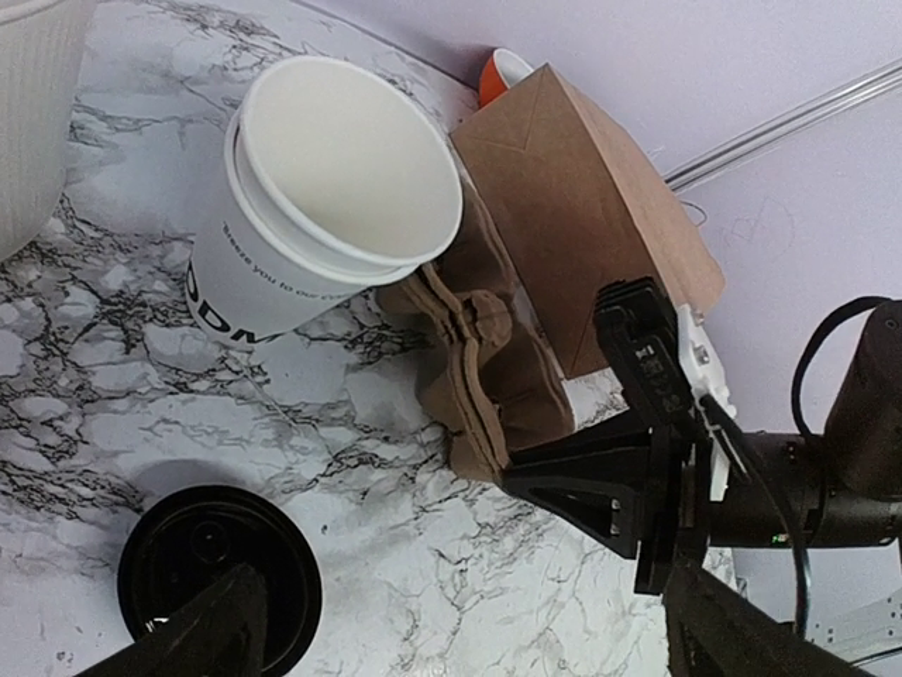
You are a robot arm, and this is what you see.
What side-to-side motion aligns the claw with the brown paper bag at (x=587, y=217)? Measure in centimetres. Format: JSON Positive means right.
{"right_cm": 10.2}
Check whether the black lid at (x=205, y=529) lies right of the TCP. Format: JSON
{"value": false}
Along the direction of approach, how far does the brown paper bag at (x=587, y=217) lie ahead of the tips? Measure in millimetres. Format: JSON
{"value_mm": 320}
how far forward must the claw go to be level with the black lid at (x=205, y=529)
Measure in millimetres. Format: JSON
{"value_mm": 67}
